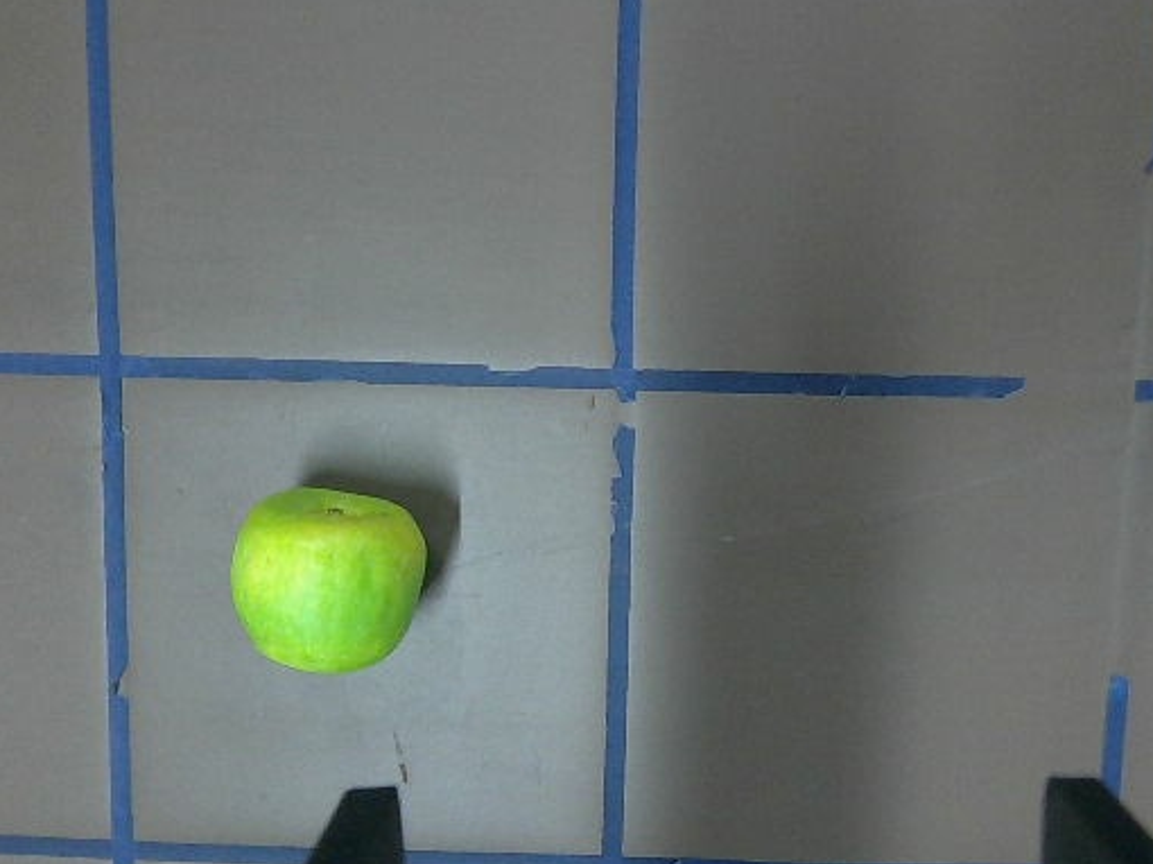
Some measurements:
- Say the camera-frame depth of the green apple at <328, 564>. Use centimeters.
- 42.3 cm.
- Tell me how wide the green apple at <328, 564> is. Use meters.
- 0.075 m.
